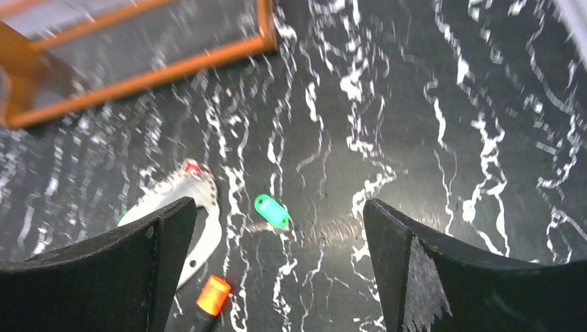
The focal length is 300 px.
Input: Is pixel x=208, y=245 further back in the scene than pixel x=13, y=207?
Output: nope
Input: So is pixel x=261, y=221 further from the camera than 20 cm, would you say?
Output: yep
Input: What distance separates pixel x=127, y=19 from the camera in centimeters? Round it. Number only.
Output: 55
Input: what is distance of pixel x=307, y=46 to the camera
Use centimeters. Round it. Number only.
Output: 41
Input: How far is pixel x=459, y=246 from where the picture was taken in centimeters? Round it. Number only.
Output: 8
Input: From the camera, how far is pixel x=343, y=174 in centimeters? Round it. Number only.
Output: 34
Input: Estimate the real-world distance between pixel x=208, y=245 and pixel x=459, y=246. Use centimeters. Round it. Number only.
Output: 32
